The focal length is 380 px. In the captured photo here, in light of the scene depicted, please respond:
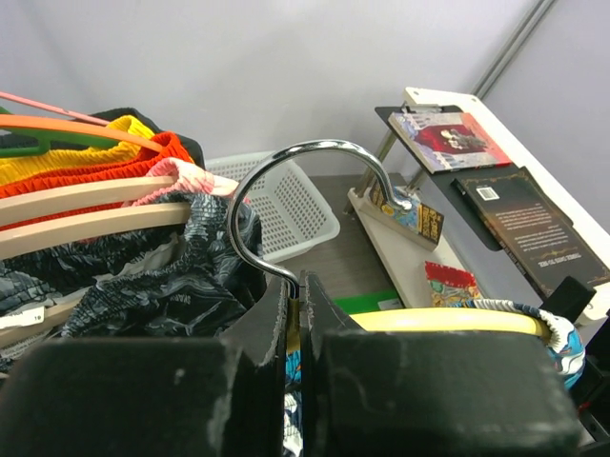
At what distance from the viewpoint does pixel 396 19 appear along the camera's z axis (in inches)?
28.79

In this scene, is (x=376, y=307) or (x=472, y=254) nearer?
(x=376, y=307)

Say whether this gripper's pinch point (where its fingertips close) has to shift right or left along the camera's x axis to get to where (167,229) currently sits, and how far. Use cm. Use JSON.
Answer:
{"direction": "left", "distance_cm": 10.1}

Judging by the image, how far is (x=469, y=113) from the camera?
0.706 m

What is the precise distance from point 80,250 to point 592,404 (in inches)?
15.64

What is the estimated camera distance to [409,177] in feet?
3.685

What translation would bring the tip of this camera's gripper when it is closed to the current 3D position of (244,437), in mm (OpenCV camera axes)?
(-5, 8, -102)

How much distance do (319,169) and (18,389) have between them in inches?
39.53

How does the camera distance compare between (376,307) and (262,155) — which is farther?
(262,155)

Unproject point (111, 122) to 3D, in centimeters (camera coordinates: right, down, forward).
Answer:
(-16.8, -9.4, 32.1)

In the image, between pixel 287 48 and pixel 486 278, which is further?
pixel 486 278

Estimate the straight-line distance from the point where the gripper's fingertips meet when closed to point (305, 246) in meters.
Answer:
0.567

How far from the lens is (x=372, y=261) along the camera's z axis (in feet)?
2.900

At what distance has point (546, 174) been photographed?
0.661m

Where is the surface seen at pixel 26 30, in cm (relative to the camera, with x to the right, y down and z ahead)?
(-40.9, -29.2, 54.1)

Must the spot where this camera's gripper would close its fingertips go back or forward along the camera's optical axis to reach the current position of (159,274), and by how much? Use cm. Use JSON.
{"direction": "forward", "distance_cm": 10.8}

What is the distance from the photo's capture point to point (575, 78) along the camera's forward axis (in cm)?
77.8

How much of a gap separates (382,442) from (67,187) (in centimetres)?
25.0

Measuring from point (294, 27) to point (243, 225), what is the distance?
1.706ft

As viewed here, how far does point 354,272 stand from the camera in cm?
84.5

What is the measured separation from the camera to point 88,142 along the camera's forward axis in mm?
307

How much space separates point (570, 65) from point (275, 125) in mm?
640

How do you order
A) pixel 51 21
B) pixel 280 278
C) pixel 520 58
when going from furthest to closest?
pixel 520 58 → pixel 51 21 → pixel 280 278

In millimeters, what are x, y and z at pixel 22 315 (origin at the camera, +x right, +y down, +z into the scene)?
(-192, 58, 250)

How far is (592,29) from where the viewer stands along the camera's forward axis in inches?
29.23

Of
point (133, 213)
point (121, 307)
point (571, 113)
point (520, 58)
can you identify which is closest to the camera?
point (133, 213)

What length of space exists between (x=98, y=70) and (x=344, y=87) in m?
0.478
